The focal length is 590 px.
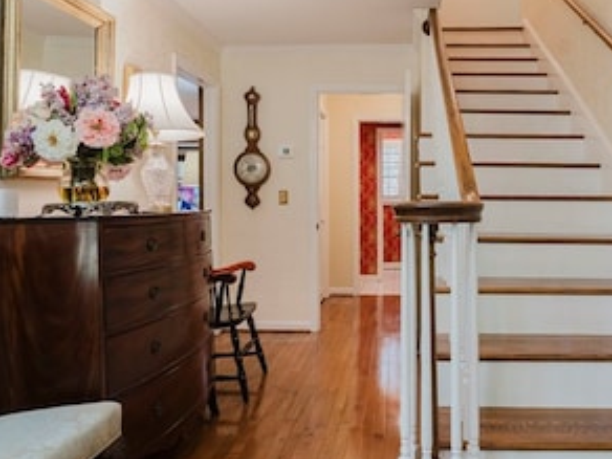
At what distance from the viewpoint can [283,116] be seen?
198 inches

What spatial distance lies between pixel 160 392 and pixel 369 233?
5365 mm

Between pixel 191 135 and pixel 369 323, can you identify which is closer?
pixel 191 135

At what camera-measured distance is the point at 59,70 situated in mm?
2701

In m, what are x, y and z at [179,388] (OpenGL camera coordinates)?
(-0.50, -0.66, -2.61)

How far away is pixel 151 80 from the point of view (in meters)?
2.89

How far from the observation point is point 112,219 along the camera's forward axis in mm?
2130

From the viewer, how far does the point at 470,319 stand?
161 cm

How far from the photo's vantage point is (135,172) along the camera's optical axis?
3448mm

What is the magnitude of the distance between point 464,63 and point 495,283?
240 cm

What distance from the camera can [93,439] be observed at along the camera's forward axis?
1.88m

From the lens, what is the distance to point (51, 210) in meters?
2.37

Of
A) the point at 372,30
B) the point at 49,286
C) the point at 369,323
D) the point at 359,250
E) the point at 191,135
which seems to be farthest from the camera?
the point at 359,250

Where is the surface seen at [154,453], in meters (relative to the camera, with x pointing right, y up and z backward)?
(-0.59, -0.90, -2.56)

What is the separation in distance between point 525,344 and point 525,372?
0.46 ft

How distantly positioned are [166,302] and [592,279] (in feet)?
5.99

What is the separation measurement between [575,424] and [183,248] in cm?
170

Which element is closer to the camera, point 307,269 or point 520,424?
point 520,424

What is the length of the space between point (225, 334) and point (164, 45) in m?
2.28

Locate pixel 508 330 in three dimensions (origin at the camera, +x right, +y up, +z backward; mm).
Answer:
(825, -404, -2304)

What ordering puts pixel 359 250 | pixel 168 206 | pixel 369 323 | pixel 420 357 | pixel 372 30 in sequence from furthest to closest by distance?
1. pixel 359 250
2. pixel 369 323
3. pixel 372 30
4. pixel 168 206
5. pixel 420 357

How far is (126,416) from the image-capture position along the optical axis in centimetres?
220
